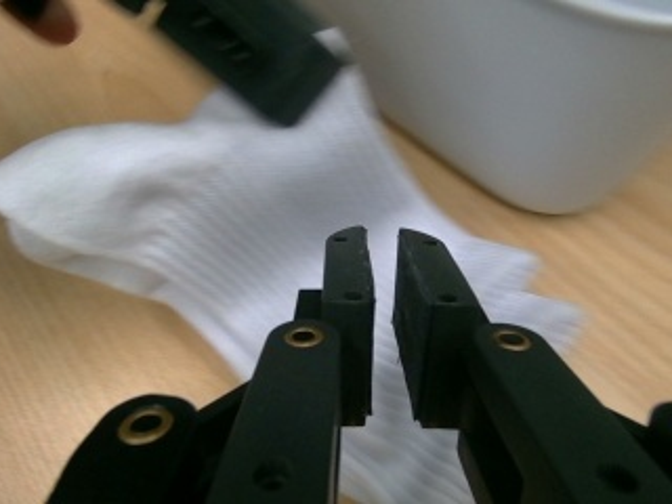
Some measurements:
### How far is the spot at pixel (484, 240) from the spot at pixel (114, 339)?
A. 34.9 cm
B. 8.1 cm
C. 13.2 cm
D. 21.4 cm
C

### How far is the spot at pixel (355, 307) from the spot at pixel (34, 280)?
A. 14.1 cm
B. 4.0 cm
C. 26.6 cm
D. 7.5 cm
A

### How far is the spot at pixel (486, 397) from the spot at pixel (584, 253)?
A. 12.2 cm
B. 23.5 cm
A

